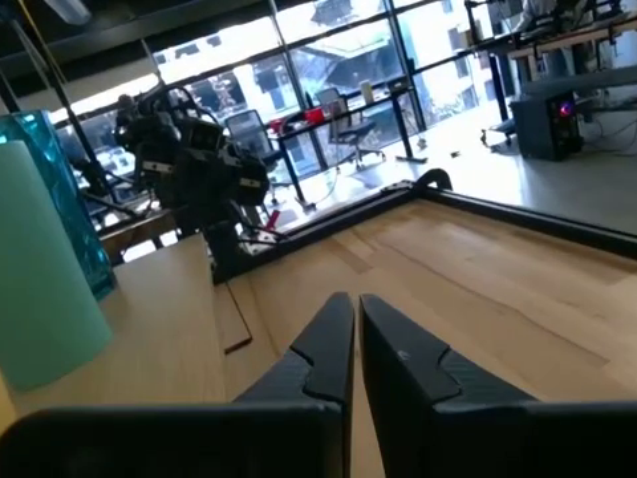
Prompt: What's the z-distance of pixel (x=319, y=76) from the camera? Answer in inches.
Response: 185.9 inches.

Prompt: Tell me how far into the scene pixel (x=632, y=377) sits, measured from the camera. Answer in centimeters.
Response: 29.0 centimeters.

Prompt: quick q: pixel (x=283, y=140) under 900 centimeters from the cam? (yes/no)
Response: Yes.

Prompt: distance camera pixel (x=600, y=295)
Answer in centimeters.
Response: 37.9 centimeters.

